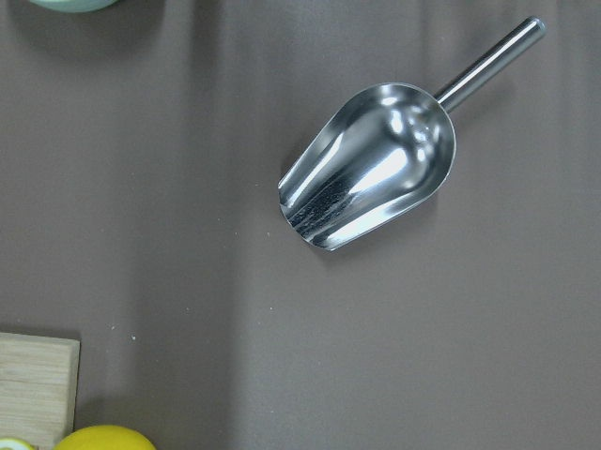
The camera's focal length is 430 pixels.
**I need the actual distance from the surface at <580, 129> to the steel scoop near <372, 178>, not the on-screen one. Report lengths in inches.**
7.6 in

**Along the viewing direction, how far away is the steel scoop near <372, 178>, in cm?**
34.6 cm

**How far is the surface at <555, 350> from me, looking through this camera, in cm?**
36.9 cm

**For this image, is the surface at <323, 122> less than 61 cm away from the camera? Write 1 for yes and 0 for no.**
1

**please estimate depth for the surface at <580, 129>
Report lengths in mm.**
373 mm

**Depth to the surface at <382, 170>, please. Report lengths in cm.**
34.5 cm

